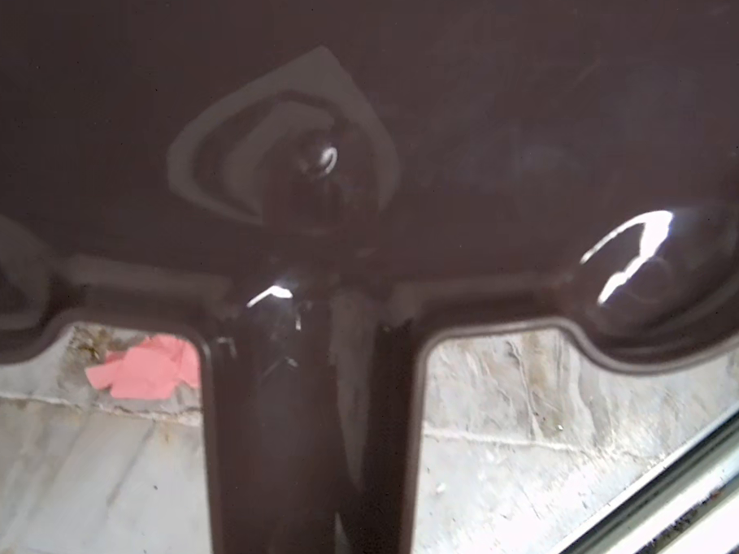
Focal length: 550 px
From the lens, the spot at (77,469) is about 29.7 cm away.
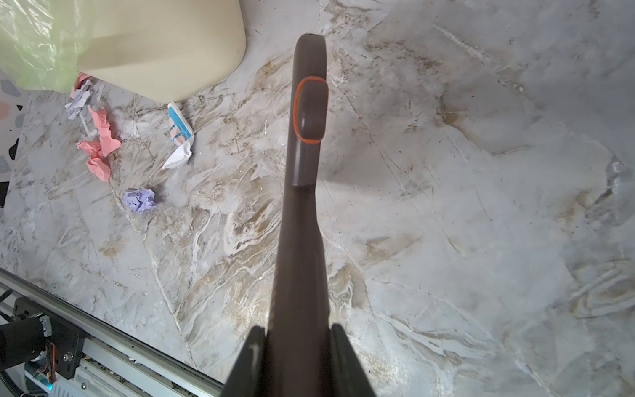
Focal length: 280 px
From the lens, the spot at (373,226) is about 31.5 cm away.
